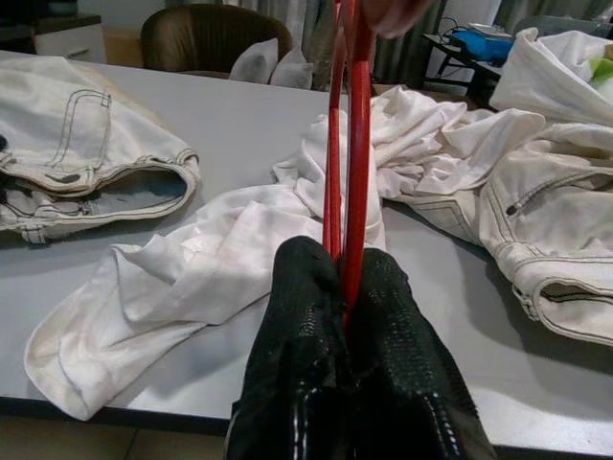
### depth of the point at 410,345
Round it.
Around 0.06 m.

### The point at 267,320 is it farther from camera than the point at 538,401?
No.

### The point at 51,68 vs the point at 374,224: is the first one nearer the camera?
No.

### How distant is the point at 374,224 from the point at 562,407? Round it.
Around 0.16 m.

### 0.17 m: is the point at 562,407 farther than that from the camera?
Yes.

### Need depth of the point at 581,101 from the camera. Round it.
Around 0.35 m.

